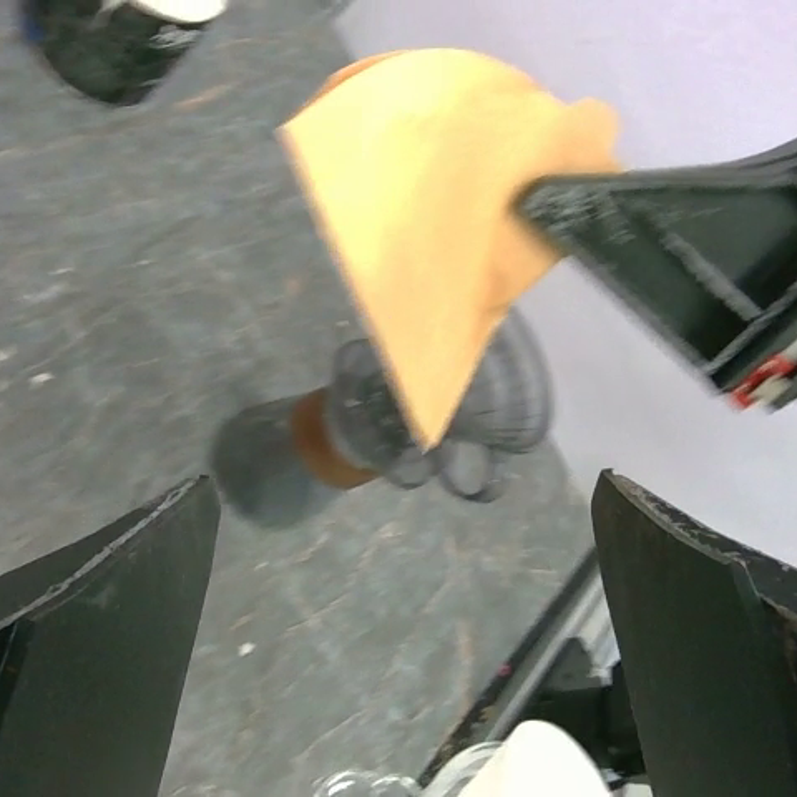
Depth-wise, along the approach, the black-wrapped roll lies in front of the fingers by 39.8 centimetres.
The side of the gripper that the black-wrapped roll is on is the left.
